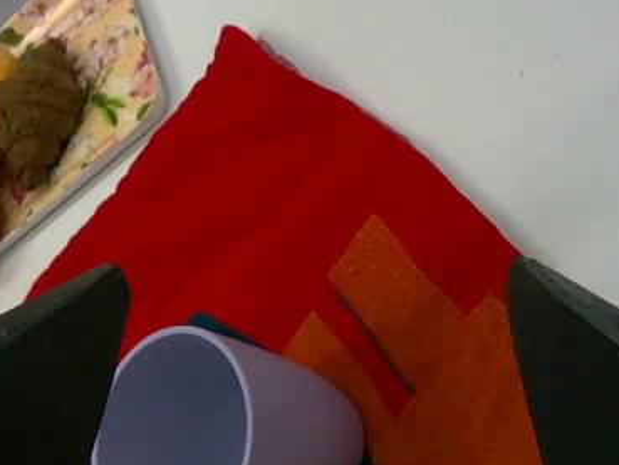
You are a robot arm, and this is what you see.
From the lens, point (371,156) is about 35cm away.
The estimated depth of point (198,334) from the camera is 25cm.
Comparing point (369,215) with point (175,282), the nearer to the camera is point (369,215).
